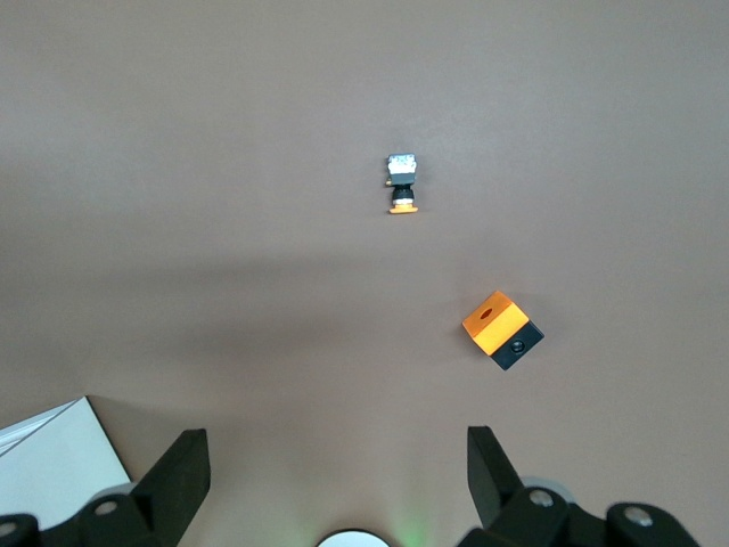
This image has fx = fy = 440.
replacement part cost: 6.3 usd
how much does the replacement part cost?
6.3 usd

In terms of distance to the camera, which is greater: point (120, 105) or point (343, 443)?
Point (343, 443).

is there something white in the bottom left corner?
yes, there is

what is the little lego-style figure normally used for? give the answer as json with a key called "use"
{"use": "playing with as a toy"}

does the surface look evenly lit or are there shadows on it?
there are soft shadows on it

